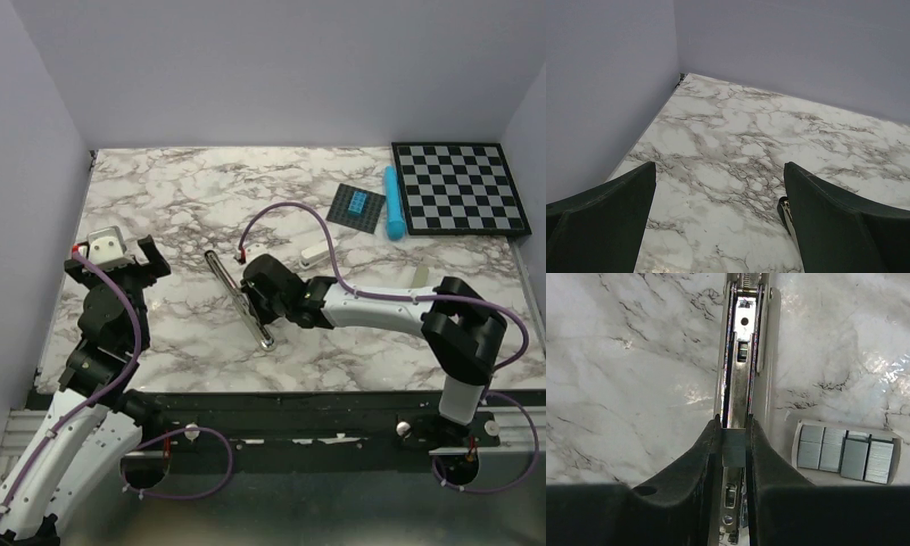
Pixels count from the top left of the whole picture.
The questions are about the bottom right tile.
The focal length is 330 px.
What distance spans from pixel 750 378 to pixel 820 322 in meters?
0.05

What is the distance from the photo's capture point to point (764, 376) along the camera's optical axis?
19.0 cm

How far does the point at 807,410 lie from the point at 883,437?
45mm

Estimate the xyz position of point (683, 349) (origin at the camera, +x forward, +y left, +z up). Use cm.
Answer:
(20.3, 2.7, 3.7)

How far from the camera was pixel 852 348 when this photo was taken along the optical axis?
0.602ft

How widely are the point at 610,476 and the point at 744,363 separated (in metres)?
0.12

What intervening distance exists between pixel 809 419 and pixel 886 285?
87 millimetres

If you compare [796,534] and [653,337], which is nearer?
[796,534]

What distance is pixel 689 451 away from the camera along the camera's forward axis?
0.11 m

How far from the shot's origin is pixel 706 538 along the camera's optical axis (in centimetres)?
8.2

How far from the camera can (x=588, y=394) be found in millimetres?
222

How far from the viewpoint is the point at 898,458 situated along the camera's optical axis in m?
0.18

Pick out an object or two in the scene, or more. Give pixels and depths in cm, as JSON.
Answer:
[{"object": "stapler", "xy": [745, 342], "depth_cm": 17.0}, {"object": "small white box", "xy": [846, 453], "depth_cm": 18.6}, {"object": "bench", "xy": [579, 308], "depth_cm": 21.2}]

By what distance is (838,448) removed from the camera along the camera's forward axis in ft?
0.62

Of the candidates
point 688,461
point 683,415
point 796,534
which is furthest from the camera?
point 683,415

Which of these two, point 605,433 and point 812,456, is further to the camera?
point 605,433

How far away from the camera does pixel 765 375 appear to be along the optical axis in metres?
0.19

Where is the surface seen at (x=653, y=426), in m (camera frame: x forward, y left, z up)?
(0.217, 0.048, -0.011)
